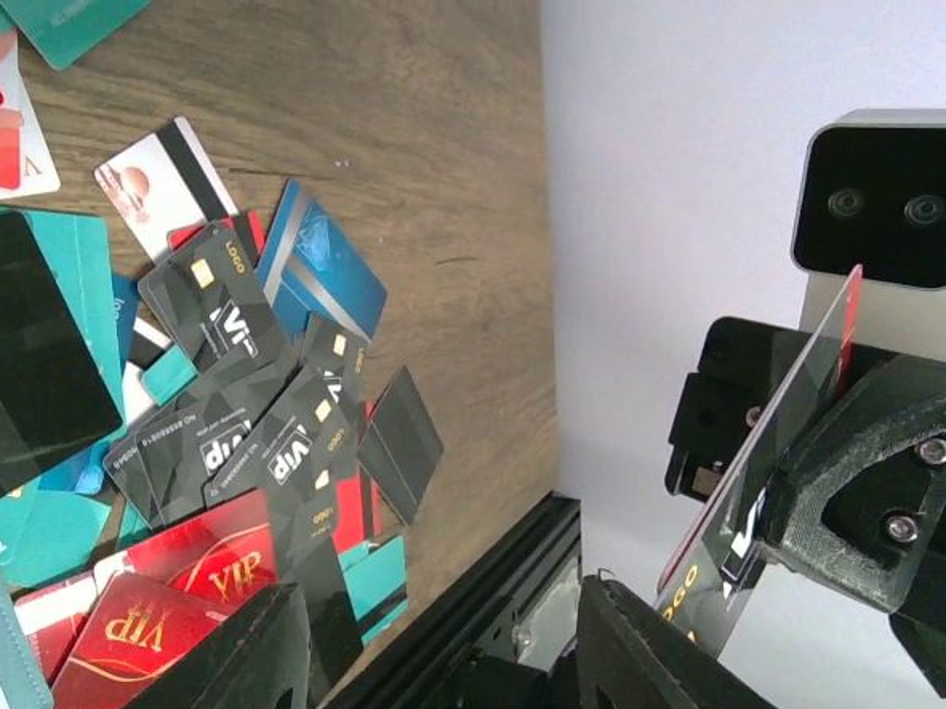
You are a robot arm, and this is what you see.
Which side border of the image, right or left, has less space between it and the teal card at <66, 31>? left
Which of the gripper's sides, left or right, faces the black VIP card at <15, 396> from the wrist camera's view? left
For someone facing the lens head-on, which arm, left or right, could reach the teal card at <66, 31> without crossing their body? right
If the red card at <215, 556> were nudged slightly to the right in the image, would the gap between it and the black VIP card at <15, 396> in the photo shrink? no
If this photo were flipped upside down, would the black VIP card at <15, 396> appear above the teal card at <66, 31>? yes
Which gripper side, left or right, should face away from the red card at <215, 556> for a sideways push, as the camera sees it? right
